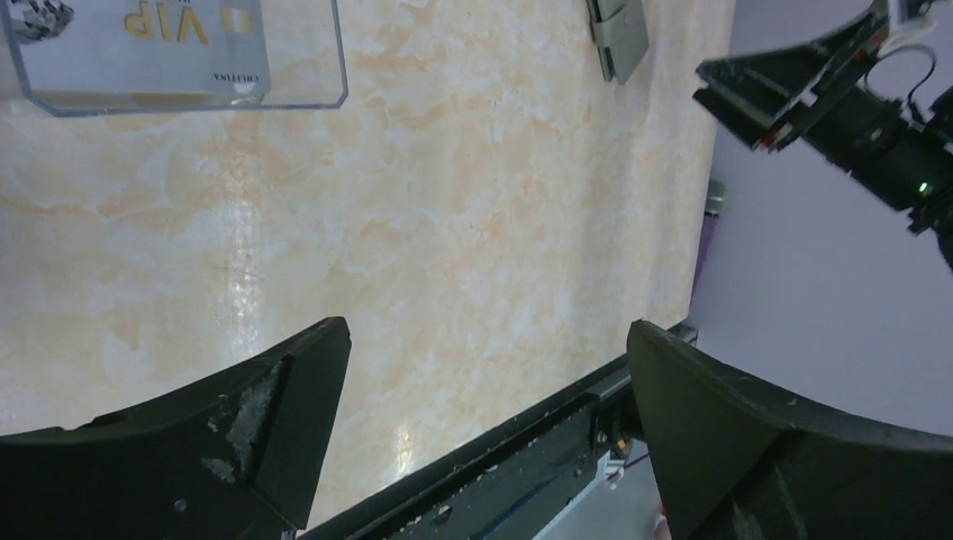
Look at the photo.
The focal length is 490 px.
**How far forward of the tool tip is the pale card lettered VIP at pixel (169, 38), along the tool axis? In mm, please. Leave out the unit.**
97

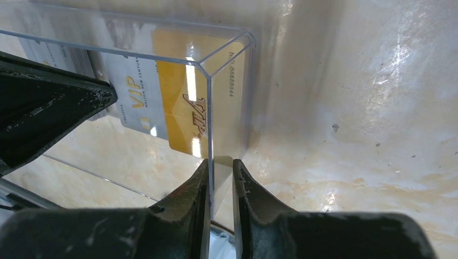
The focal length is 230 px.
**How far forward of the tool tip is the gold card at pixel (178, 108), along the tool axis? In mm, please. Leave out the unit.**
30

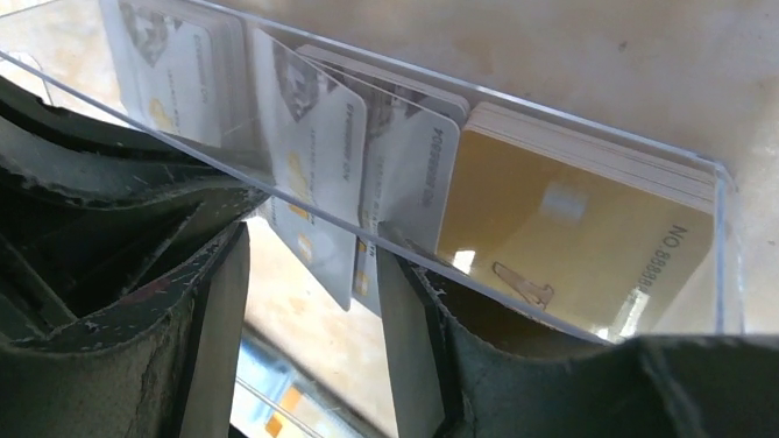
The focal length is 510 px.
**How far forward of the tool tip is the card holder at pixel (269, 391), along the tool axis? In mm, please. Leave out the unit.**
6

